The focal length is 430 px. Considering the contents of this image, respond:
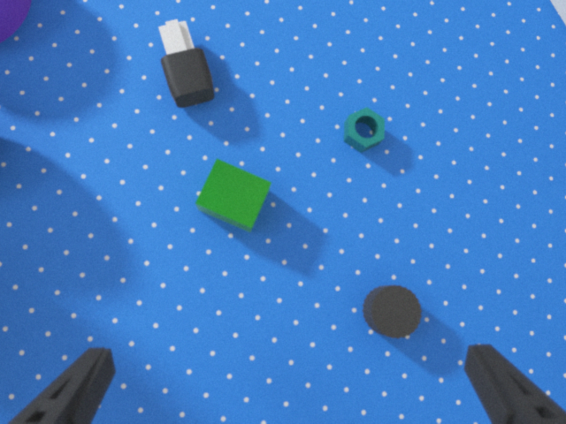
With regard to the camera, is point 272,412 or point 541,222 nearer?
point 272,412

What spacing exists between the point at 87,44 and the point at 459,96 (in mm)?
170

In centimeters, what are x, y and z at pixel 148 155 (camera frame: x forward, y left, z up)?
(18.5, 5.7, 2.4)

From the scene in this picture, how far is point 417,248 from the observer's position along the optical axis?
0.190m

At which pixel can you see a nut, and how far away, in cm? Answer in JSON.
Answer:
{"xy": [370, 123], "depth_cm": 19.4}

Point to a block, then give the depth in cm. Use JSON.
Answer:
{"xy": [233, 195], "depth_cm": 17.1}

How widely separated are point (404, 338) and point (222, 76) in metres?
0.139

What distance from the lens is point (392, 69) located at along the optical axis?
203mm

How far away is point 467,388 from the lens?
18.1 cm

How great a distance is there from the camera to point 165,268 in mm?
177

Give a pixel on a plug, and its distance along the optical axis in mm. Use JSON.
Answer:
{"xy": [185, 66], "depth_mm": 179}

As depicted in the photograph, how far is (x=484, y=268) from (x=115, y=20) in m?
0.197

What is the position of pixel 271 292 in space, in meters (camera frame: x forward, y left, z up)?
(0.180, 0.005, -0.033)

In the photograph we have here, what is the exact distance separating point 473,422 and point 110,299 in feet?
0.513

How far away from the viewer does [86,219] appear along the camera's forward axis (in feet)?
0.582

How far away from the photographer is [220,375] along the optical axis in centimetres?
17.2

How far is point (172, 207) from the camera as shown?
0.597 ft

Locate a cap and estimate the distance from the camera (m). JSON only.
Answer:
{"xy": [392, 311], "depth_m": 0.171}

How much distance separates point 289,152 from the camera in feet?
0.627
